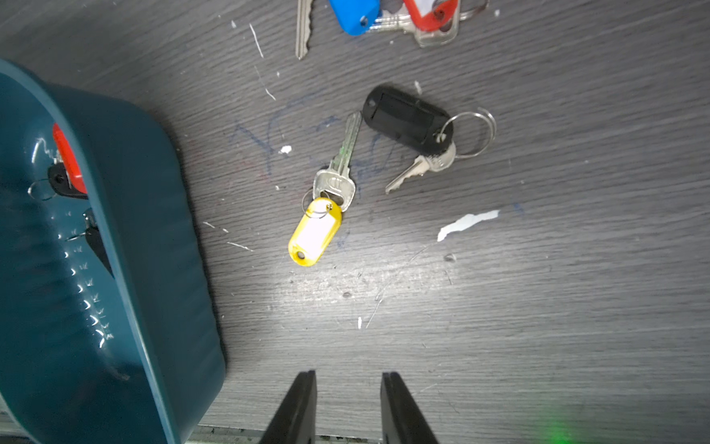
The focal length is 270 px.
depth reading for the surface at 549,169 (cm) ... 13.3
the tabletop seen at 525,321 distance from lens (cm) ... 15.5
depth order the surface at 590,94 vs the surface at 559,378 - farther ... surface at 559,378
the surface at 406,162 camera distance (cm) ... 15.0
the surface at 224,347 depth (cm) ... 22.7
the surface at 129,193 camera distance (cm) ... 14.2
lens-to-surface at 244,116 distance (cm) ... 16.9
